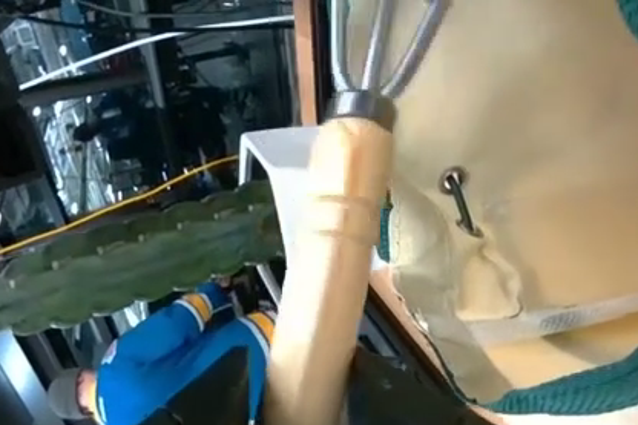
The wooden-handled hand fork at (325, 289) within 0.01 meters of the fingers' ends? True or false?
False.
